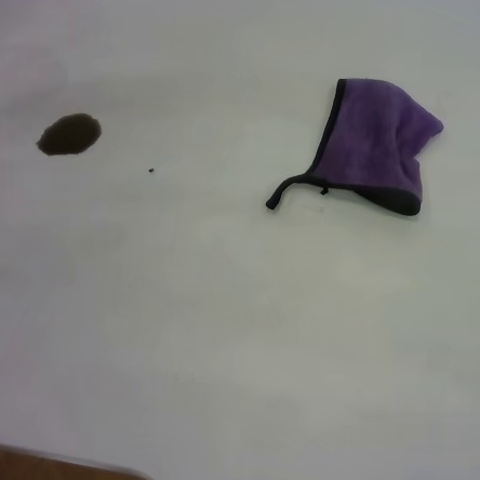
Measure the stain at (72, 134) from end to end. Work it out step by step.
True size: about 5.2 cm
Edges: (46, 153), (95, 119)
Size in the image = sqrt((95 - 46)^2 + (153 - 119)^2) = 60 px
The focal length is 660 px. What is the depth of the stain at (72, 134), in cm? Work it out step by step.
Distance from the camera = focal length * true size / size in the image = 660 * 5.2 / 60 = 57.2 cm
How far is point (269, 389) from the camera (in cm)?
47.9
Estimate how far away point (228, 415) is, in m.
0.468
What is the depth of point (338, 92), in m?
0.601
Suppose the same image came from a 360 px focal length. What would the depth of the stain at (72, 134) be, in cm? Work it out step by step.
Distance from the camera = focal length * true size / size in the image = 360 * 5.2 / 60 = 31.2 cm
